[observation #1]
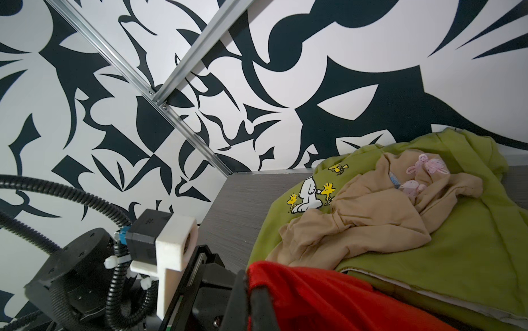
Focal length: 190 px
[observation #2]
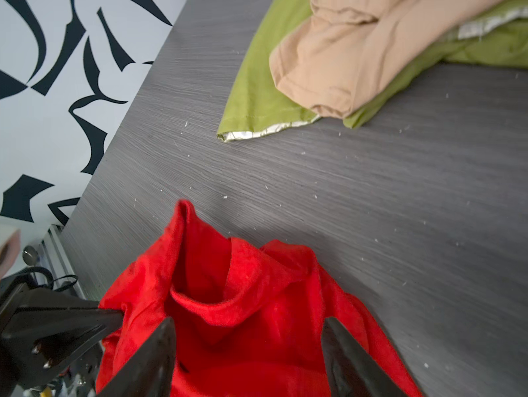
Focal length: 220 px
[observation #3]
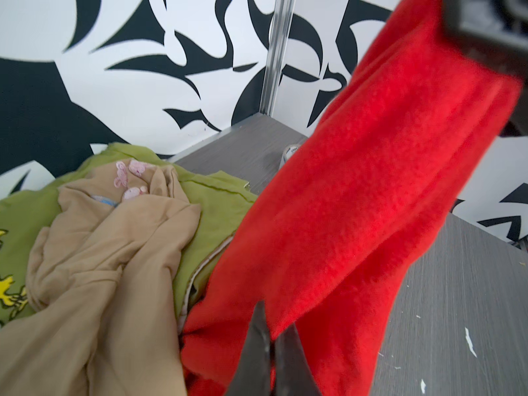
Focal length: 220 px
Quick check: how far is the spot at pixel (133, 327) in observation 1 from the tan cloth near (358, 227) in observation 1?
11.9 inches
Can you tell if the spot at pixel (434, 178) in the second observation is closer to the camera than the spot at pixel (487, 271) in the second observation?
no
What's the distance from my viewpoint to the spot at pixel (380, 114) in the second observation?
9.2 inches
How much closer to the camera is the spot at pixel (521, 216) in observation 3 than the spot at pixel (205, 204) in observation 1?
13.6 inches
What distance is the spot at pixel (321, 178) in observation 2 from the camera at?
9.4 inches
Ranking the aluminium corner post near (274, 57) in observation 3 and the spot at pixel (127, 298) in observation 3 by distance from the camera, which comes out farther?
the aluminium corner post near (274, 57) in observation 3
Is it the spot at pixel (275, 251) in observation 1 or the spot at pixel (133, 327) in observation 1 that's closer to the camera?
the spot at pixel (133, 327) in observation 1
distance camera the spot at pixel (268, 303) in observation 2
6.8 inches
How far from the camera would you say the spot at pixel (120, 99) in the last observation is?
13.9 inches
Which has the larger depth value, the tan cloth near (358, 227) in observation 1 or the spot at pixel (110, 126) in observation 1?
the spot at pixel (110, 126) in observation 1
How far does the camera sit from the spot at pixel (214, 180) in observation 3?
13.0 inches
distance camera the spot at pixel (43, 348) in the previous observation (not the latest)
7.3 inches
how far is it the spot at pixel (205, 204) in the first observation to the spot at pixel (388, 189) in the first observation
27.7 inches
